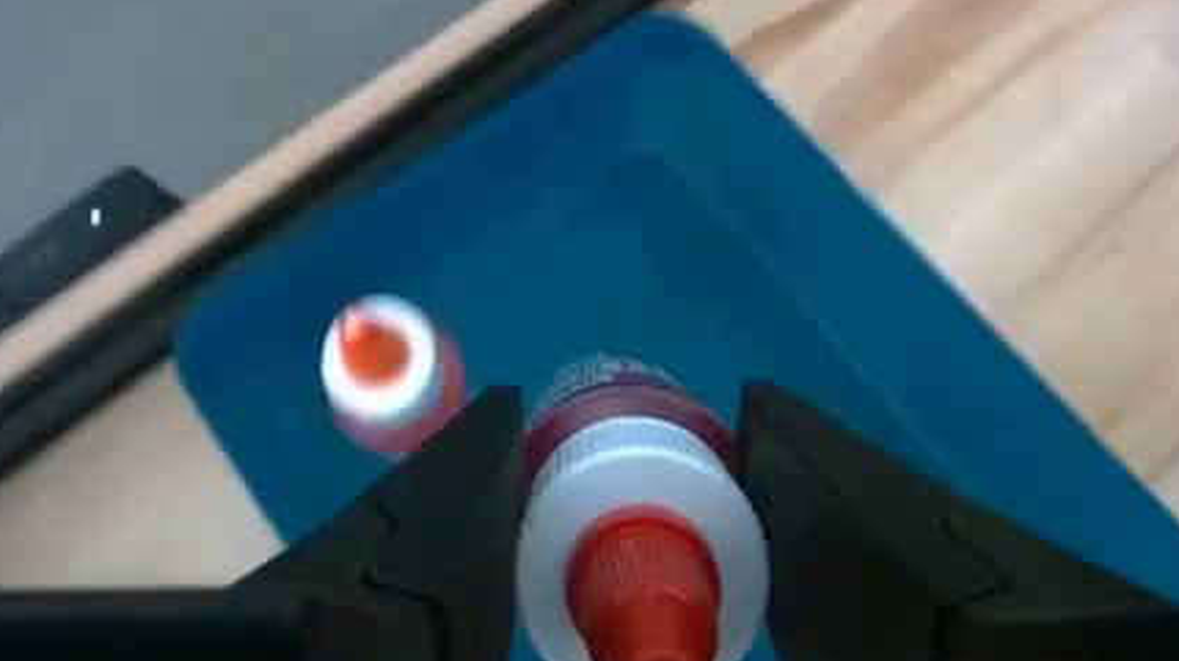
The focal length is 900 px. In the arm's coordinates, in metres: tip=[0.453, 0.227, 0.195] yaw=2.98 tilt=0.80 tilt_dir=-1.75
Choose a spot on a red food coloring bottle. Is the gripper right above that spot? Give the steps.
Red food coloring bottle: at (623, 527)
Spot straight below the gripper: (642, 428)
Error right in the picture ≈ -0.004 m
Error up in the picture ≈ -0.016 m
Picture right, in the arm's axes = (cos(yaw), sin(yaw)) = (cos(2.98), sin(2.98)) = (-0.987, 0.161)
Picture up, in the arm's axes = (-sin(yaw), cos(yaw)) = (-0.161, -0.987)
Move = error right × picture right + error up × picture up = -0.004 × (-0.987, 0.161) + (-0.016) × (-0.161, -0.987) = (0.007, 0.015) m
New position = tip + move = (0.453, 0.227) + (0.007, 0.015) = (0.460, 0.242) m
Distance to move = √(0.007² + 0.015²) = 0.017 m
Lined up (within 0.02 m)? 0.017 < 0.02, so yes
